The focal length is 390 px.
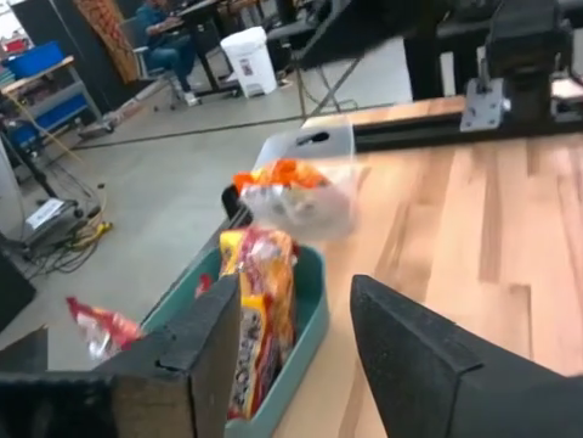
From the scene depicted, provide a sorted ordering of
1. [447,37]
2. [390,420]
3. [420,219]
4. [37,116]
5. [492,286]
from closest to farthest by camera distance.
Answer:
[390,420] < [492,286] < [420,219] < [447,37] < [37,116]

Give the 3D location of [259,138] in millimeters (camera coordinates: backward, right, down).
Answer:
(-3259, -272, -668)

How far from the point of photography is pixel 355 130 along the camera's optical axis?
2.349 feet

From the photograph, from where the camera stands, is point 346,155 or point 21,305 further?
point 21,305

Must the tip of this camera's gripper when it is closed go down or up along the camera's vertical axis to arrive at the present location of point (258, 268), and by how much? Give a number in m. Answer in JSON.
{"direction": "down", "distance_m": 0.027}

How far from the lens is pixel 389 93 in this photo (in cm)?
303.3

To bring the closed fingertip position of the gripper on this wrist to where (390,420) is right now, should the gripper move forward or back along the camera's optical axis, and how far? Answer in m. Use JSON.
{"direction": "back", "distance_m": 0.027}

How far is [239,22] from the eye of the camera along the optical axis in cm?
438.8

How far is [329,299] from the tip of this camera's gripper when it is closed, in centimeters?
33.6

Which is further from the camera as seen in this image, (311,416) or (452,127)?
(452,127)

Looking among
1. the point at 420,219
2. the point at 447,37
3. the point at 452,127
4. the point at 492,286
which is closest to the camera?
the point at 492,286

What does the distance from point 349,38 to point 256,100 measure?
398.4cm

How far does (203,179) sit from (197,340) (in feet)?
9.681

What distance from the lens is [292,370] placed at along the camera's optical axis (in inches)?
13.18

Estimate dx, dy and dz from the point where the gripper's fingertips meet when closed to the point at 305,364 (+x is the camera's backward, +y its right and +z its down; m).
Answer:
(-0.251, 0.011, 0.113)

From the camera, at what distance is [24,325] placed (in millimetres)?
2081

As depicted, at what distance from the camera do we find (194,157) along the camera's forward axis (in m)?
3.328

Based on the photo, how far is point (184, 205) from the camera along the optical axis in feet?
8.808

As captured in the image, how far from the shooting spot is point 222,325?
0.077m

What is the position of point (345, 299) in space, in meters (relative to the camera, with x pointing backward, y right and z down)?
(-0.430, 0.057, 0.087)

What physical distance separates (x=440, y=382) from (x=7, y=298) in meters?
2.695

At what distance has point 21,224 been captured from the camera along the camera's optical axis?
2.979m

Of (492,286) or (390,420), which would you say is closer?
(390,420)

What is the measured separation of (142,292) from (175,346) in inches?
83.42

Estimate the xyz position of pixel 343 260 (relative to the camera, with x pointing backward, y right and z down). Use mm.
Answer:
(-479, 61, 50)

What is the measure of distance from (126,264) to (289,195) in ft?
6.779

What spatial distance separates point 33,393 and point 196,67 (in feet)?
17.659
